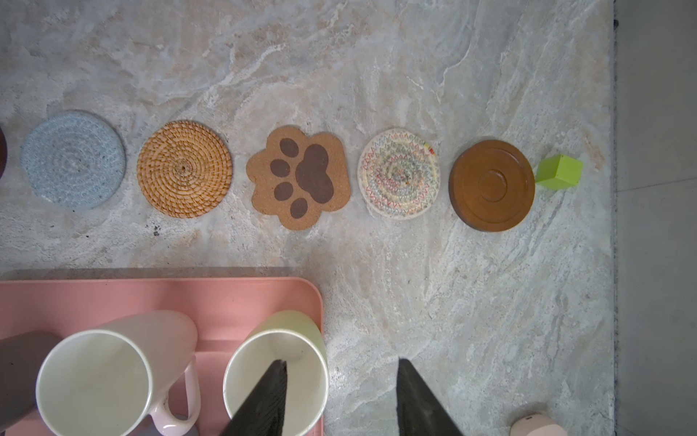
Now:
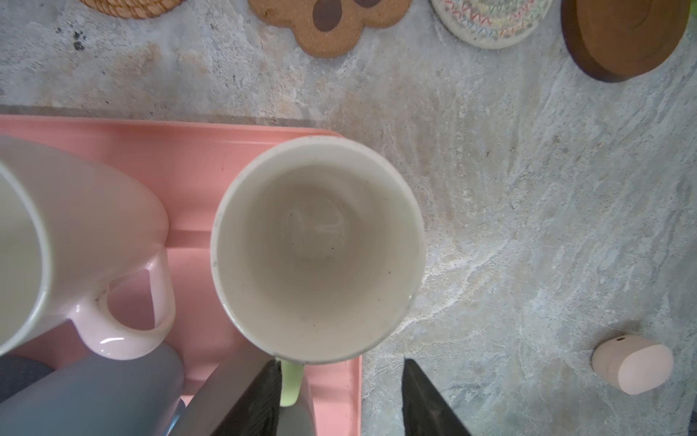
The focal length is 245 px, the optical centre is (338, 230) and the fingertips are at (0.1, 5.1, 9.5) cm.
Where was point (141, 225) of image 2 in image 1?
[182, 344]
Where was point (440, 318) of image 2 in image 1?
[384, 400]
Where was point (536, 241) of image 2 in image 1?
[451, 340]
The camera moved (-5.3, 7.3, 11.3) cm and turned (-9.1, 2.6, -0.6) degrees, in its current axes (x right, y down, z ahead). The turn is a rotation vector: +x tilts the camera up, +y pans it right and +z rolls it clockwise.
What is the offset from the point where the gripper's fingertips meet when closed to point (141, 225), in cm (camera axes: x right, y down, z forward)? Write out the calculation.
Match in image 1: (182, 344)
Lens distortion: small, but non-square pixels can throw off triangulation
Depth by eye ≈ 14.5 cm
Right of the camera = (x − centre x) × depth / focal length = (141 − 338) × 14.5 / 245 = -11.7 cm
Down from the camera = (y − centre y) × depth / focal length = (225 − 230) × 14.5 / 245 = -0.3 cm
From the fingertips = (right, down, depth) − fingertips = (-11.7, -0.3, 14.5) − (0.1, 5.1, 9.5) = (-11.8, -5.4, 5.0) cm
Between the fingers? no
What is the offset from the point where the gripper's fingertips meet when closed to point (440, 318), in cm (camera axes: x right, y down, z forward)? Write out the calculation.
Match in image 1: (384, 400)
Lens distortion: small
Corrected for the turn = (384, 400) rotated by (9.1, -2.6, 0.6) degrees = (368, 347)
Parallax in x = 368 − 440 = -72 px
Pixels from centre = 368 − 338 = 30 px
Depth = (focal length × move right − pixels from centre × move ahead) / parallax = (245 × (-5.3) − 30 × 11.3) / (-72) = (-1298.5 − 339) / (-72) = -1637.5 / (-72) = 22.7 cm
Right of the camera ≈ 9.6 cm
Down from the camera ≈ 7.6 cm
From the fingertips = (right, down, depth) − fingertips = (9.6, 7.6, 22.7) − (0.1, 5.1, 9.5) = (9.5, 2.5, 13.2) cm
Between the fingers? no
